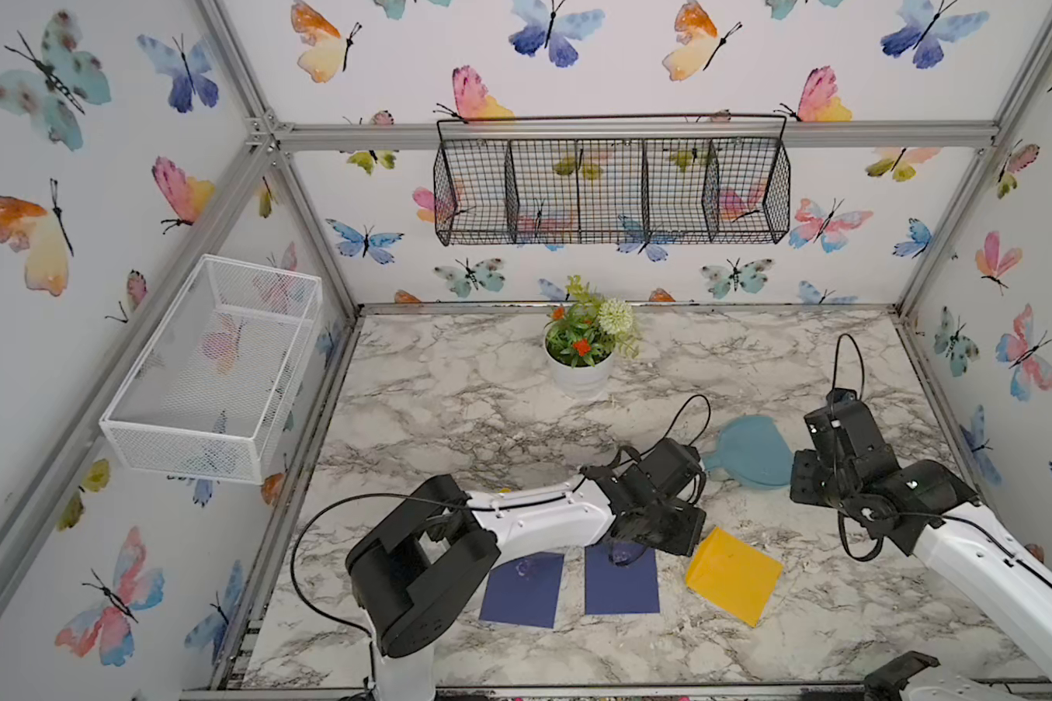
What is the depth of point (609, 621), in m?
0.84
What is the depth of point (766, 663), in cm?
80.9
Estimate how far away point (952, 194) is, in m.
1.06
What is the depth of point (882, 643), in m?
0.82
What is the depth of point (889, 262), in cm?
117.1
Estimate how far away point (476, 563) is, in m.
0.46
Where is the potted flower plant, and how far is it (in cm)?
(583, 335), 97.3 cm
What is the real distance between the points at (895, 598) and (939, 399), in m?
0.46
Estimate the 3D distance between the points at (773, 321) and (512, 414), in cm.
57.7
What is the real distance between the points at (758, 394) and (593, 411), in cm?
31.4
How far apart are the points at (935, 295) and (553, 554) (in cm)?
93.0
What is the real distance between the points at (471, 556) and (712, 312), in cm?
89.6
